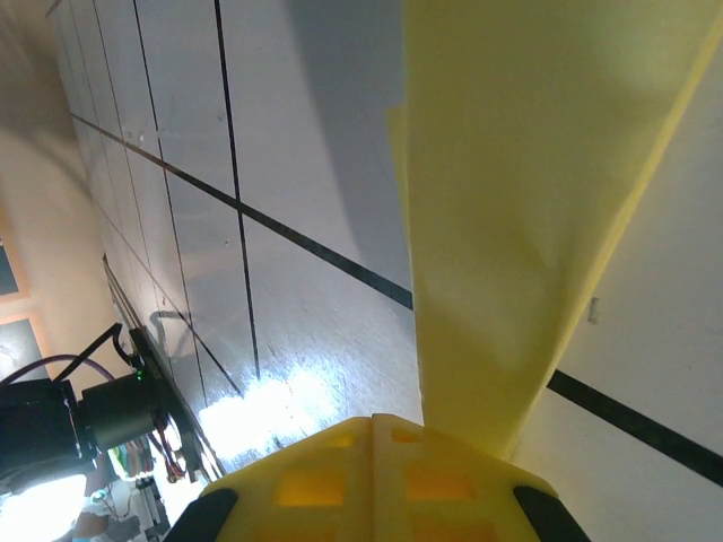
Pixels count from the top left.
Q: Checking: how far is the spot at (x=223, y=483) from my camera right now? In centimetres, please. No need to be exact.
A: Maybe 7 centimetres.
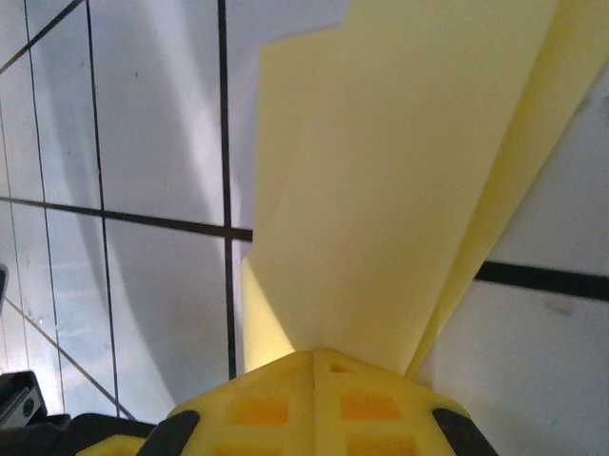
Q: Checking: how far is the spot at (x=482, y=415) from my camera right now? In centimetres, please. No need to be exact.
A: Maybe 7 centimetres.
